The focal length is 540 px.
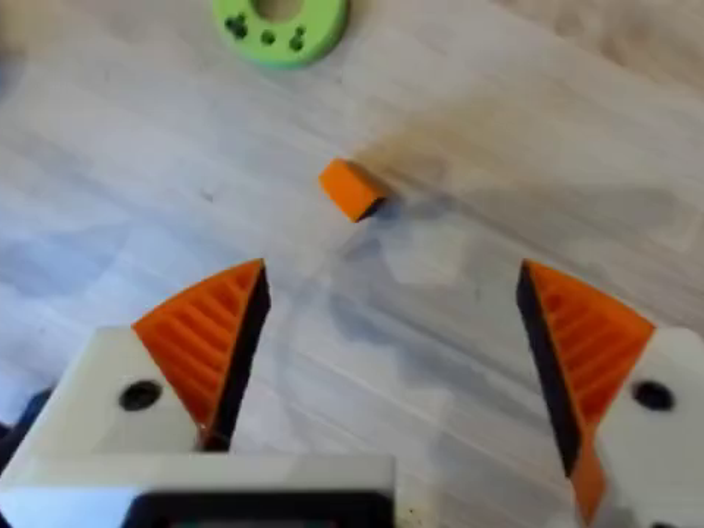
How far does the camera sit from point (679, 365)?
0.498ft

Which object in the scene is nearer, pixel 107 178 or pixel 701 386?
pixel 701 386

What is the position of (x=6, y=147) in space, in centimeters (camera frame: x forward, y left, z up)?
(40.4, 25.0, 8.5)

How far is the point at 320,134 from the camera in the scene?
0.375m

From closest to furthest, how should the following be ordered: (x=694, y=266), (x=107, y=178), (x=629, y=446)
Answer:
(x=629, y=446) < (x=694, y=266) < (x=107, y=178)

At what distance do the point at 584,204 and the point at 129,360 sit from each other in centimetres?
30.4

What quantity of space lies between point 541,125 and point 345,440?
0.868 ft

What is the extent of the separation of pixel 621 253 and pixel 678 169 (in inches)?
2.63

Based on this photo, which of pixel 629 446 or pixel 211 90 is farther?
pixel 211 90

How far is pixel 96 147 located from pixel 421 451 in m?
0.322

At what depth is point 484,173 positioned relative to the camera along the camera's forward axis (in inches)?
14.32

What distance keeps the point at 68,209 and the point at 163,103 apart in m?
0.105

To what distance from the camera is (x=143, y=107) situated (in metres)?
0.389

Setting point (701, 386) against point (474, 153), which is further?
point (474, 153)

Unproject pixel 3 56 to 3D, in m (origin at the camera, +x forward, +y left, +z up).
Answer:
(0.399, 0.250, 0.150)

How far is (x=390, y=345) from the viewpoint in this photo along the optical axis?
385 millimetres

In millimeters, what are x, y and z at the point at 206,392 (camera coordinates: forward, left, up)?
(159, 42, -37)

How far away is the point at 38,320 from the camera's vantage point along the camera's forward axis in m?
0.415

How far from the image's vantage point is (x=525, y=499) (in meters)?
0.388

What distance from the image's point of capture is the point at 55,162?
40.0 centimetres

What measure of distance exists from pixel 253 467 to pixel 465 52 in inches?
12.40

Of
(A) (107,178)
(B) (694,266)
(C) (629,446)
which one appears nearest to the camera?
(C) (629,446)

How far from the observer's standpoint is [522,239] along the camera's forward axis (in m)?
0.365
